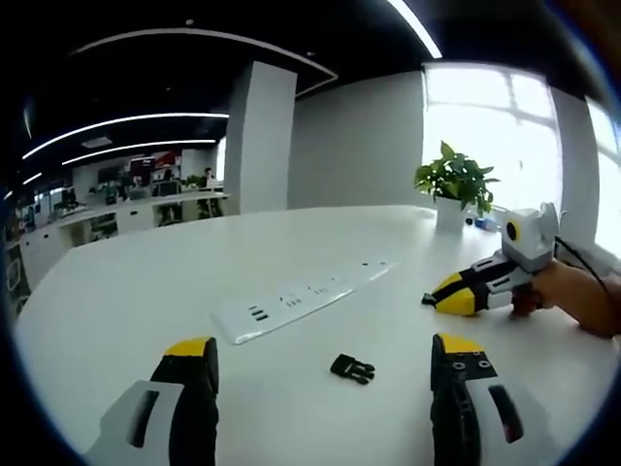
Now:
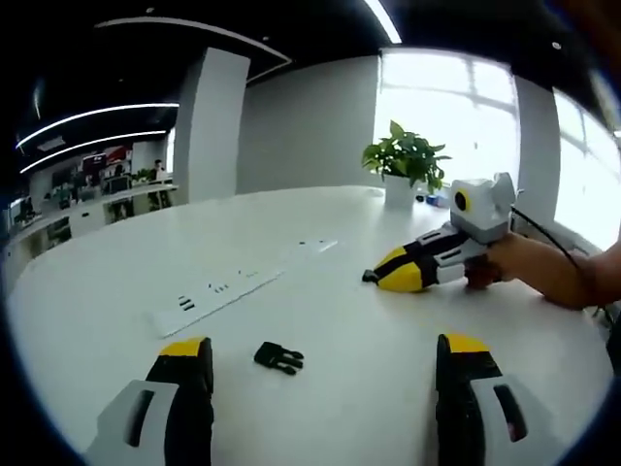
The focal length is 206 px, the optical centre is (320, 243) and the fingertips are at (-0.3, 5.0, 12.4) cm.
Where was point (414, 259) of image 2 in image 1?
[469, 285]
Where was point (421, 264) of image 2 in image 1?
[475, 290]
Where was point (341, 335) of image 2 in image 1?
[405, 352]
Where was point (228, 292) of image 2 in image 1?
[301, 306]
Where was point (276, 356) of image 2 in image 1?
[350, 367]
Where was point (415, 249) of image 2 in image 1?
[470, 276]
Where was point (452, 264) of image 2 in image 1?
[502, 291]
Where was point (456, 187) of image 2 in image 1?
[508, 218]
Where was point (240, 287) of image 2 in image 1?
[311, 302]
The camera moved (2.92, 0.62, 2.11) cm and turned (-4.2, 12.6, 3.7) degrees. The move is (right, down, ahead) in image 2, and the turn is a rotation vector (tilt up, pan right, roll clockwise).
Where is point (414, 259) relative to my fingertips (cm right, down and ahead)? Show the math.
Match in image 1: (469, 285)
Lens distortion: too large to triangulate
Depth ≈ 22.2 cm
Right of the camera ≈ 11.1 cm
Down from the camera ≈ 1.8 cm
From the fingertips = (right, down, depth) − fingertips = (11.1, 1.8, 22.2) − (-0.3, 5.0, 12.4) = (11.4, -3.2, 9.8) cm
Between the fingers? no
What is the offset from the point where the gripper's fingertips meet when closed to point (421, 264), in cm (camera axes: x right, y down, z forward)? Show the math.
Match in image 1: (475, 290)
Lens distortion: too large to triangulate
Depth ≈ 20.7 cm
Right of the camera ≈ 11.2 cm
Down from the camera ≈ 2.3 cm
From the fingertips = (right, down, depth) − fingertips = (11.2, 2.3, 20.7) − (-0.3, 5.0, 12.4) = (11.5, -2.7, 8.3) cm
Between the fingers? no
